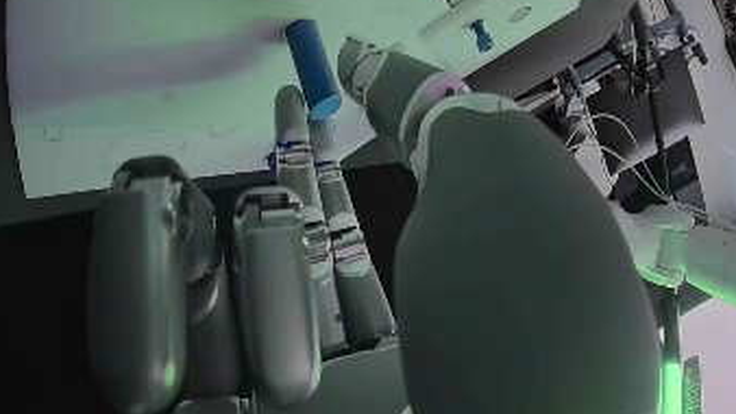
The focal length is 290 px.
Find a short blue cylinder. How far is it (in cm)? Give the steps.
Location: (321, 90)
Edges: (298, 23), (329, 116)
Span in pixels = sqrt((329 - 298)^2 + (116 - 23)^2) = 98 px
Real span: about 4.1 cm
Depth = focal length * real span / span in pixels = 290 * 4.1 / 98 = 12.1 cm
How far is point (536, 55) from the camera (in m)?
0.426
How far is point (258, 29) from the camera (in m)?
0.133
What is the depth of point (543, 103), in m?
1.592
